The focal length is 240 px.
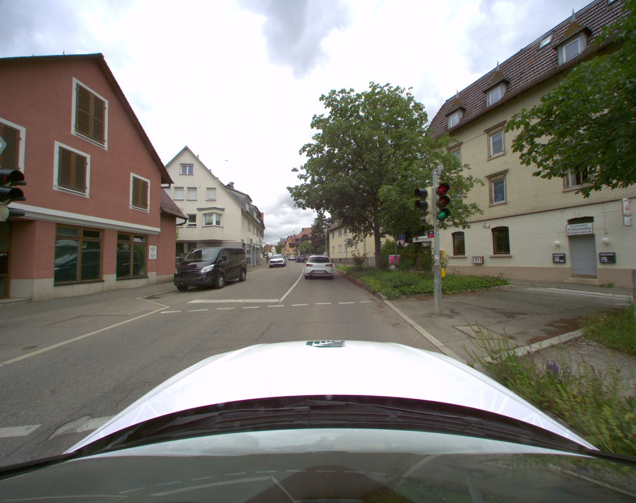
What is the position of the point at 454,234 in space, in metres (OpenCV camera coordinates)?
(10.76, -1.23, 19.34)

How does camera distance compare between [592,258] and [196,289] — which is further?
[592,258]

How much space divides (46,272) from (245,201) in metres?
21.5

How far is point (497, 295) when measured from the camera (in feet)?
27.0

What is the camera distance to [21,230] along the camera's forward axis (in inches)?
314

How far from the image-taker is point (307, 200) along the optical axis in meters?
12.9

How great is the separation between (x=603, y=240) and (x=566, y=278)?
2507mm

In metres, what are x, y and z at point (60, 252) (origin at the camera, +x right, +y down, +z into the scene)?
(-9.64, 0.10, 8.75)

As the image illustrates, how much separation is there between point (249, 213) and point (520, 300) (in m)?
28.8

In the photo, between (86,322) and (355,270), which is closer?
(86,322)

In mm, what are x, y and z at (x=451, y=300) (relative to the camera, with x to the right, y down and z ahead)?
(3911, 1503, 7210)

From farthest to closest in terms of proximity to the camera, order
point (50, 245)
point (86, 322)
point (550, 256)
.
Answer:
1. point (550, 256)
2. point (50, 245)
3. point (86, 322)

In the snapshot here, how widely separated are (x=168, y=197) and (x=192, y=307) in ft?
36.9

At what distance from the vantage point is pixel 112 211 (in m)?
10.3

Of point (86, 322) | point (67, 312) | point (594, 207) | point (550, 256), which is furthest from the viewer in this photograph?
point (550, 256)

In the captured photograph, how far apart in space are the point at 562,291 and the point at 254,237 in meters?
30.7

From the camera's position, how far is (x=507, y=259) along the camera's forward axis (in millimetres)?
15841

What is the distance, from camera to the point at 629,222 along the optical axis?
11.1 metres

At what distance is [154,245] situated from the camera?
508 inches

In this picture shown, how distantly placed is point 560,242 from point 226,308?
1736cm

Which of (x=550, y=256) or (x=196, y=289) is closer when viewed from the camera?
(x=196, y=289)

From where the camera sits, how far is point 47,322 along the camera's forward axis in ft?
17.8

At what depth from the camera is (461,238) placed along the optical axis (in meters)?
19.0
